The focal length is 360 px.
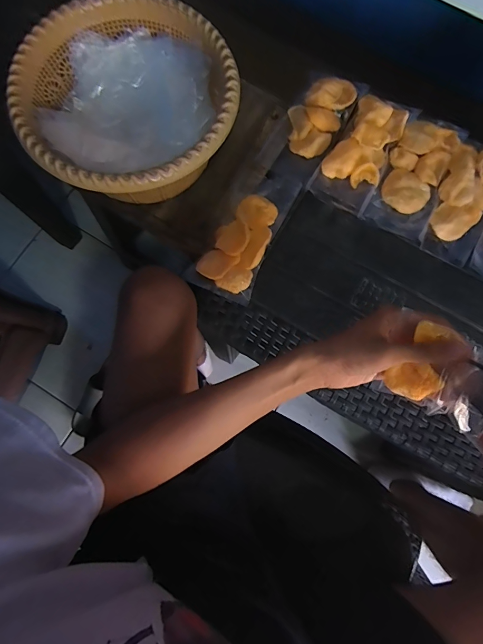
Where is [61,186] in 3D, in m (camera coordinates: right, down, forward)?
(-0.462, -0.348, 0.931)

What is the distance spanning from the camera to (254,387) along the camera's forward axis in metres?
0.364

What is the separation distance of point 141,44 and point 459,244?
19.91 inches

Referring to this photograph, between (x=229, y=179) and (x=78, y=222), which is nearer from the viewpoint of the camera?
(x=229, y=179)

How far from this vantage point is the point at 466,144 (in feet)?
1.724

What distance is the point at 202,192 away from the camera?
526 mm

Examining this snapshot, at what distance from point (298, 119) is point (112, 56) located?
0.268 metres

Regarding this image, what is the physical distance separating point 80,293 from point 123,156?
0.591 meters

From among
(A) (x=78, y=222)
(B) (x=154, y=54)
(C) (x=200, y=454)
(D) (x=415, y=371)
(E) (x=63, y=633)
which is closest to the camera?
(E) (x=63, y=633)

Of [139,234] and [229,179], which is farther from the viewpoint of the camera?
[139,234]

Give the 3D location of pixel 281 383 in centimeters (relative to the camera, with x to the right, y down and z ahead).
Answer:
(4.0, 6.2, 36.3)

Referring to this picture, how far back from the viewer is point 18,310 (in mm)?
777

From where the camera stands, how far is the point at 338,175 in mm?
527

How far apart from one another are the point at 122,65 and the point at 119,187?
193mm

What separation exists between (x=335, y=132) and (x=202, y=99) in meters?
0.199

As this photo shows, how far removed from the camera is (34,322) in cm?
79.6

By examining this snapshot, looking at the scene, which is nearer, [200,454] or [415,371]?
[415,371]

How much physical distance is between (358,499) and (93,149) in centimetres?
57.4

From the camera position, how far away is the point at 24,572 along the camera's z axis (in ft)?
0.709

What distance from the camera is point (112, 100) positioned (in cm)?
48.2

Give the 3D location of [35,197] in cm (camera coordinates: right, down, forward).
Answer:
(-52.8, -31.8, 92.7)

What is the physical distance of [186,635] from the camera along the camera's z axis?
26.8 cm

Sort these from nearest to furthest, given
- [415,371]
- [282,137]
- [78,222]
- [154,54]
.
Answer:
[415,371] → [154,54] → [282,137] → [78,222]
